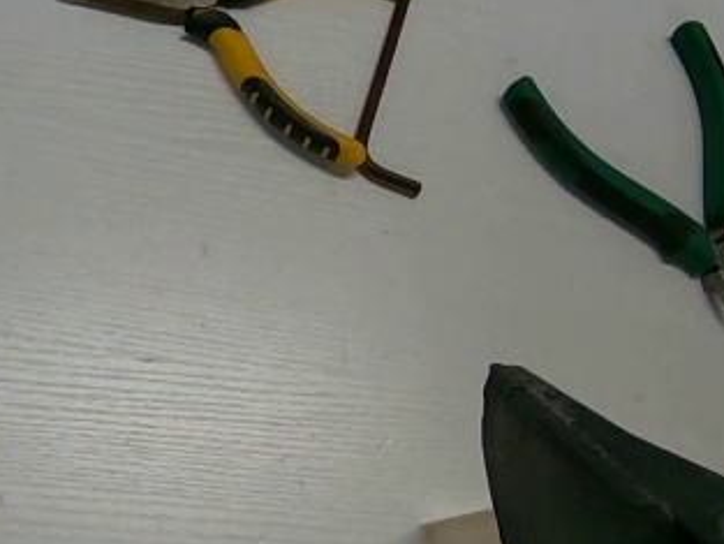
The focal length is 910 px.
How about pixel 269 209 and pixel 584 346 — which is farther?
pixel 584 346

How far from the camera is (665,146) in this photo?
0.466 m

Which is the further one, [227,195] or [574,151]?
[574,151]

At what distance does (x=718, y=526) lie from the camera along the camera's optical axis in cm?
8.3

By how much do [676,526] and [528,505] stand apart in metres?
0.043

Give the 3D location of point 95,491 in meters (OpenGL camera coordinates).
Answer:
(-0.097, -0.081, -0.324)

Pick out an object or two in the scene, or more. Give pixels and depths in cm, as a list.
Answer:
- green pliers (611, 188): 43.0 cm

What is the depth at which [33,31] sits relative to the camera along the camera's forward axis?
37.7 cm

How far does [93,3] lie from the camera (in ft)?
1.281

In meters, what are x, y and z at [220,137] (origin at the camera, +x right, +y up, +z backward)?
(-0.061, 0.058, -0.389)

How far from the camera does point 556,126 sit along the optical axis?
0.431 m

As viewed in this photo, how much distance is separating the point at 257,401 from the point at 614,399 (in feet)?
0.522

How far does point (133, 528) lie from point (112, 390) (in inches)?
2.06

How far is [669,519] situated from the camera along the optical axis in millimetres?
85

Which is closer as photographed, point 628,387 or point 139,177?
point 139,177

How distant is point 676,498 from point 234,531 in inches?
10.51

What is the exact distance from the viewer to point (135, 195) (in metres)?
0.367

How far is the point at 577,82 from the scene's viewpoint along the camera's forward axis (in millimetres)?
463
